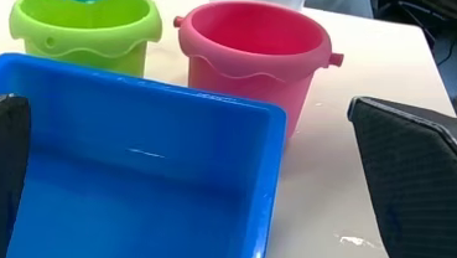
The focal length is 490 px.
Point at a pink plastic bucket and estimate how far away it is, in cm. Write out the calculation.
Position in the image: (227, 53)
Endpoints: (184, 17), (310, 84)
Span in pixels = √((310 - 184)² + (84 - 17)²) = 143 px
Physical span ≈ 10.6 cm
Distance from the camera = focal length × physical span / span in pixels = 490 × 10.6 / 143 = 36.3 cm
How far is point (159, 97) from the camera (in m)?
0.307
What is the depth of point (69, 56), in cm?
33.7
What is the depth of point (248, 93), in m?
0.339
